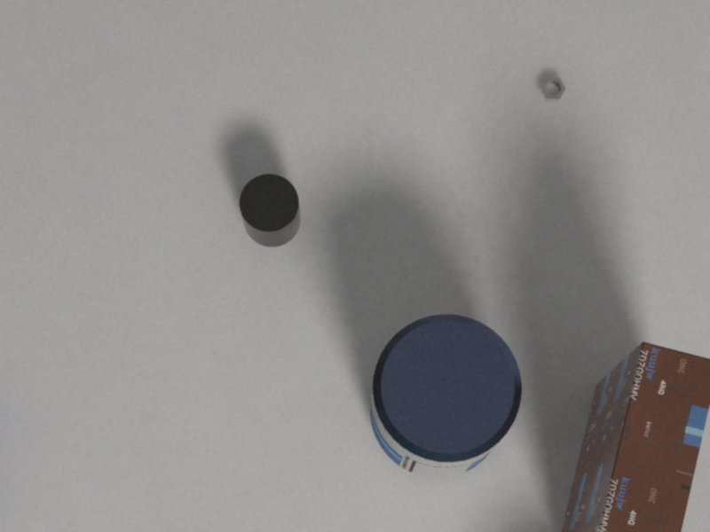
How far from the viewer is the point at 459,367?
893 millimetres

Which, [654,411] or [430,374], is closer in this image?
[654,411]

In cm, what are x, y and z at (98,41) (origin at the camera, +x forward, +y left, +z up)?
(103.9, 14.7, 12.9)

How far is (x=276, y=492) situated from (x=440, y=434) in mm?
140

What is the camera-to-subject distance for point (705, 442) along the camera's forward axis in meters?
0.997

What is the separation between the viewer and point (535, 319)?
1.009 metres

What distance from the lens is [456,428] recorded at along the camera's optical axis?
2.911 ft

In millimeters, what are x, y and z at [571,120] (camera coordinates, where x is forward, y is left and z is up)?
(1031, -124, 83)

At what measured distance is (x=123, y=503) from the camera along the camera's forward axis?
0.989 m

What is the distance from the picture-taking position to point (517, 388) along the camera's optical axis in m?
0.893

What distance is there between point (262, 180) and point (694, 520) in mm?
301

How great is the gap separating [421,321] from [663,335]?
0.176 meters

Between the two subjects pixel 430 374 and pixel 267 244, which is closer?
pixel 430 374

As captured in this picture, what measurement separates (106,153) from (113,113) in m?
0.024

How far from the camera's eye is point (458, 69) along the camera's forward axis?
3.401ft

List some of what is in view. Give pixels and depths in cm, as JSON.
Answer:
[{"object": "can", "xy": [444, 395], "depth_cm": 89.0}]

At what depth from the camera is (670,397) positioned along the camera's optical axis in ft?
2.751

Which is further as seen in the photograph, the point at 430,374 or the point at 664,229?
the point at 664,229
